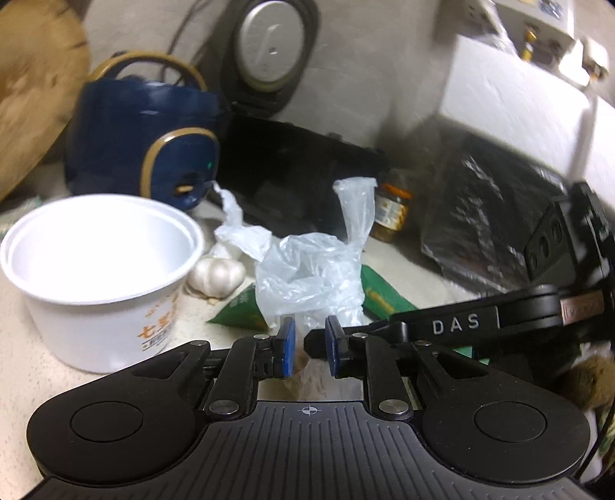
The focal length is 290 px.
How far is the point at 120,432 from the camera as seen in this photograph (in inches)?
1.76

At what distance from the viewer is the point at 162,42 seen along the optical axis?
38.7 cm

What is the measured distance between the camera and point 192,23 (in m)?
0.406

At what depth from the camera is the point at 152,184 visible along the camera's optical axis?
0.911 feet

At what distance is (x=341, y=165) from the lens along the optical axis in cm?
39.8

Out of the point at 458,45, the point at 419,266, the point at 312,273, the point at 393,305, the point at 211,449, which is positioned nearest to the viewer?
the point at 211,449

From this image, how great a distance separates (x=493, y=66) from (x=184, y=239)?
54.1cm

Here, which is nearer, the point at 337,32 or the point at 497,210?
the point at 497,210

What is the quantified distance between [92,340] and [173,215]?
4.96 inches

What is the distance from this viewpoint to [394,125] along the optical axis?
0.649 metres

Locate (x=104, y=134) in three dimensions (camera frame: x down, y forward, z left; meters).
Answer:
(-0.130, 0.236, 0.221)

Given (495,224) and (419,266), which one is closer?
(495,224)

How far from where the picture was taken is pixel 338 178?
40.6 centimetres

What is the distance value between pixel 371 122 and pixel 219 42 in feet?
1.345

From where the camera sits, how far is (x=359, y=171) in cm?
41.6

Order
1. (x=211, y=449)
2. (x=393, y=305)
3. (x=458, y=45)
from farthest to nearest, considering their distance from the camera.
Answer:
(x=458, y=45), (x=393, y=305), (x=211, y=449)

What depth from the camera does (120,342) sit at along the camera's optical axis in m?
0.140

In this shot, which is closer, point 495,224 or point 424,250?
point 495,224

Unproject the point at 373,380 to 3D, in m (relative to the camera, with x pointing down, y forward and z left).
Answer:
(0.035, 0.074, -0.018)

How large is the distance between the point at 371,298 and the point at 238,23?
52.7 cm

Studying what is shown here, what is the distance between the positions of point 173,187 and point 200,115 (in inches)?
3.66

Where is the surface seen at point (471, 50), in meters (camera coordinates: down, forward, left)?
(-0.360, 0.354, -0.290)

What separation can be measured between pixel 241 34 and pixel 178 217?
43.8 cm
